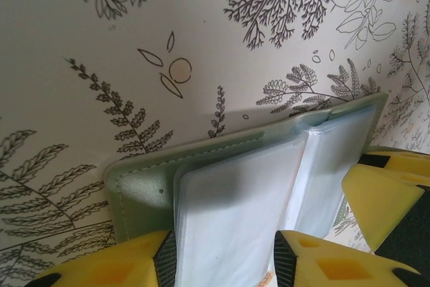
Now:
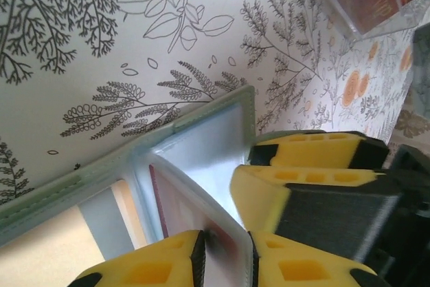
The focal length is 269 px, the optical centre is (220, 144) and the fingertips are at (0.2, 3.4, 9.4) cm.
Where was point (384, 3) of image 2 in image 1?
out of view
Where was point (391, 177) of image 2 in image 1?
out of view
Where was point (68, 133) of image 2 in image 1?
[260, 102]
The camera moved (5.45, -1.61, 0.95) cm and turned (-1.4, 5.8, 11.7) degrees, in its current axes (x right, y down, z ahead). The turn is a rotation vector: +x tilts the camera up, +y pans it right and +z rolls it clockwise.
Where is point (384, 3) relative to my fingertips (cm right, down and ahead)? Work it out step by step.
In image 1: out of view, so can't triangulate
Depth by eye: about 19.0 cm
Right of the camera: about 11.7 cm
Down from the camera: about -10.1 cm
From the fingertips = (right, down, depth) - fingertips = (11.7, -10.1, 19.0) - (0.2, 3.4, 9.4) = (11.5, -13.5, 9.6) cm
If I closed now, would that point be between the fingertips? no
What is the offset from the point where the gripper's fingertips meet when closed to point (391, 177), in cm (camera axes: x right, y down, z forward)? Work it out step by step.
In image 1: out of view, so can't triangulate
Depth by eye: about 10.1 cm
Right of the camera = (x - centre x) * depth / focal length = (391 - 220) * 10.1 / 269 = 6.4 cm
Down from the camera = (y - centre y) * depth / focal length = (177 - 144) * 10.1 / 269 = 1.2 cm
From the fingertips = (right, down, depth) - fingertips = (6.4, 1.2, 10.1) - (0.2, 3.4, 9.4) = (6.2, -2.2, 0.7) cm
If I closed now, would that point be between the fingertips? no
